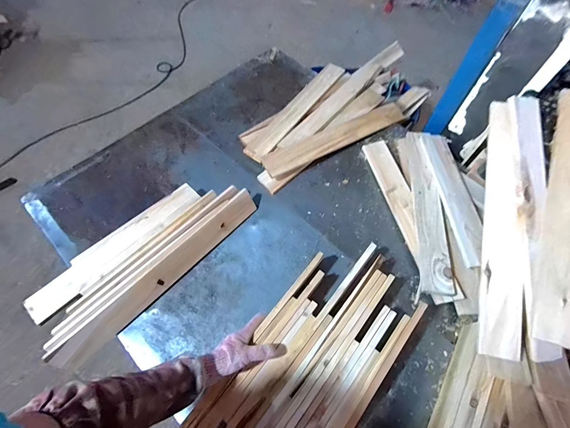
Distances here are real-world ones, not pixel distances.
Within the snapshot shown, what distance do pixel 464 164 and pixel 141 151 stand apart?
38.63 inches

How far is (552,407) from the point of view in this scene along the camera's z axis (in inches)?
21.21

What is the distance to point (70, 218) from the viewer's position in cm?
82.9

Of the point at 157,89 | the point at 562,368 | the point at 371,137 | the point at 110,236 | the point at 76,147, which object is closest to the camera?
the point at 562,368

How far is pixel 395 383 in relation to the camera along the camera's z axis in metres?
0.640

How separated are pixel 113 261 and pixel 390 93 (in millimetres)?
1302

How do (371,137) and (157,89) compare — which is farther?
(157,89)

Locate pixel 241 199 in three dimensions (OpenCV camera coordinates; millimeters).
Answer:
(-113, -37, 791)

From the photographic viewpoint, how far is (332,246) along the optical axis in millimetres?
790

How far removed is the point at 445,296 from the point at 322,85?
0.756 meters

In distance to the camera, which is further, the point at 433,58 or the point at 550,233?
the point at 433,58

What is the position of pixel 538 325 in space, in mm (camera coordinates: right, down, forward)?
(458, 202, 548)

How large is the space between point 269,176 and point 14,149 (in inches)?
71.22

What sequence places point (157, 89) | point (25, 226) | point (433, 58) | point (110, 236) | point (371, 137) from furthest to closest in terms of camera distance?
point (433, 58)
point (157, 89)
point (25, 226)
point (371, 137)
point (110, 236)

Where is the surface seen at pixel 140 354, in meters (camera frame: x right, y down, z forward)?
(-0.315, 0.306, 0.660)

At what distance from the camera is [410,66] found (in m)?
2.375

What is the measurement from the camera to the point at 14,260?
144.3 centimetres

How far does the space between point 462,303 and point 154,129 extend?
988mm

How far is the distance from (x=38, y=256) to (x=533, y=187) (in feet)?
6.078

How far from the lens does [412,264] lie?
2.530 feet

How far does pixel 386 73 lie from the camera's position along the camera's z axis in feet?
4.633

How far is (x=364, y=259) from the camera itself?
0.698 metres

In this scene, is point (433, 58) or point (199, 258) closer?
point (199, 258)
